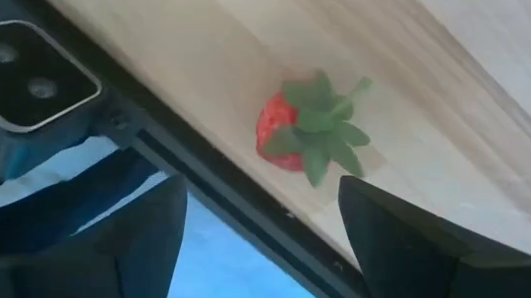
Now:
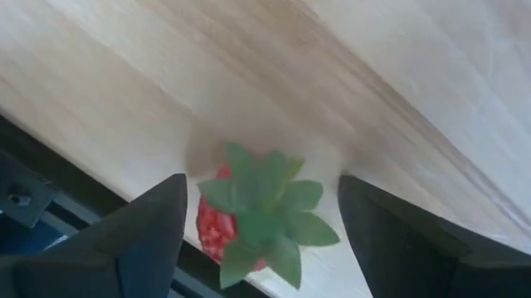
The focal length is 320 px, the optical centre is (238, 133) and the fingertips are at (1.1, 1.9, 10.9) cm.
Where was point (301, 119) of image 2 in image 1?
[365, 59]
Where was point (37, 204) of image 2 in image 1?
[132, 128]
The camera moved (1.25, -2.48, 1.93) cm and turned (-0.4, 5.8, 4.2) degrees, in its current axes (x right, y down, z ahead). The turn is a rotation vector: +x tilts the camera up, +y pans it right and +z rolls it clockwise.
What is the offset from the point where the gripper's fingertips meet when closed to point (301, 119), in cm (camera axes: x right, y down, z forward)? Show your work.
Same point in image 1: (365, 59)
Lens distortion: small
With the camera's turn undone = (365, 59) rotated by (0.4, -5.8, -4.2) degrees = (323, 51)
Parallax in y = 51 - 119 = -68 px
Pixels from centre = 51 - 133 = -82 px
Depth = (focal length * move down - pixels from centre * move ahead) / parallax = (320 * (-2.48) - (-82) * 1.93) / (-68) = (-793.6 - (-158.26)) / (-68) = -635.34 / (-68) = 9.3 cm
Right of the camera = (x - centre x) * depth / focal length = (301 - 238) * 9.3 / 320 = 1.8 cm
Down from the camera = (y - centre y) * depth / focal length = (119 - 133) * 9.3 / 320 = -0.4 cm
From the fingertips = (right, down, depth) - fingertips = (1.8, -0.4, 9.3) - (1.1, 1.9, 10.9) = (0.7, -2.3, -1.6) cm
Would the fingertips close on that exact spot? no
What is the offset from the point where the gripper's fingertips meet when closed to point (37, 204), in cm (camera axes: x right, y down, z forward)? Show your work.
Same point in image 1: (132, 128)
Lens distortion: small
With the camera's turn undone = (132, 128) rotated by (0.4, -5.8, -4.2) degrees = (95, 135)
Parallax in y = 135 - 204 = -69 px
Pixels from centre = 135 - 133 = 2 px
Depth = (focal length * move down - pixels from centre * move ahead) / parallax = (320 * (-2.48) - 2 * 1.93) / (-69) = (-793.6 - 3.86) / (-69) = -797.46 / (-69) = 11.6 cm
Right of the camera = (x - centre x) * depth / focal length = (37 - 238) * 11.6 / 320 = -7.3 cm
Down from the camera = (y - centre y) * depth / focal length = (204 - 133) * 11.6 / 320 = 2.6 cm
From the fingertips = (right, down, depth) - fingertips = (-7.3, 2.6, 11.6) - (1.1, 1.9, 10.9) = (-8.4, 0.7, 0.7) cm
Would the fingertips close on that exact spot? no
